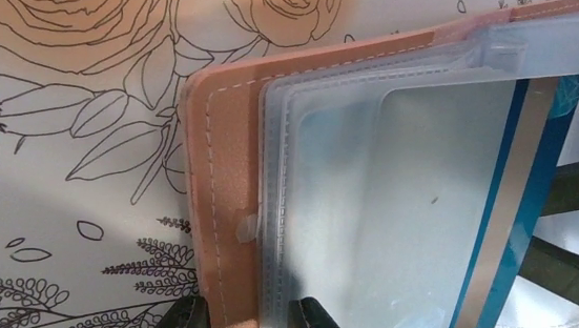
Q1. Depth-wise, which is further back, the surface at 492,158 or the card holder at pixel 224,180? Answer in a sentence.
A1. Seen from the camera, of the surface at 492,158 and the card holder at pixel 224,180 the further one is the surface at 492,158.

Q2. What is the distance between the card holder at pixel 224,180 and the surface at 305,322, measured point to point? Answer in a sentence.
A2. The distance of the card holder at pixel 224,180 from the surface at 305,322 is about 3.0 centimetres.

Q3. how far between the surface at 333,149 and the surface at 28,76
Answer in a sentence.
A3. The 3D distance between the surface at 333,149 and the surface at 28,76 comes to 5.6 centimetres.

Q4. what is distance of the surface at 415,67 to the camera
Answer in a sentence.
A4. From the lens, the surface at 415,67 is about 9.8 centimetres away.

